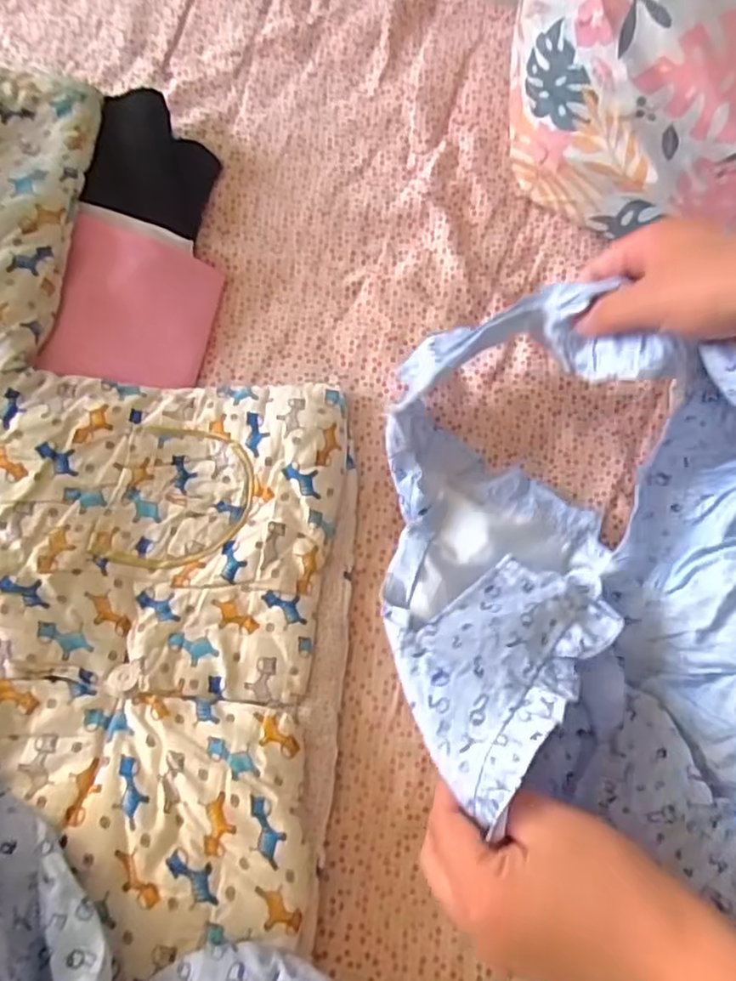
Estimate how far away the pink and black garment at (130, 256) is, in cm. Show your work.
Edge pixels: (159, 92), (87, 377)
Real size ≈ 19.9 cm
Size in pixels = √((159 - 87)² + (377 - 92)²) = 294 px
Focal length ≈ 670 px
Depth = focal length × real size / size in pixels = 670 × 19.9 / 294 = 45.4 cm
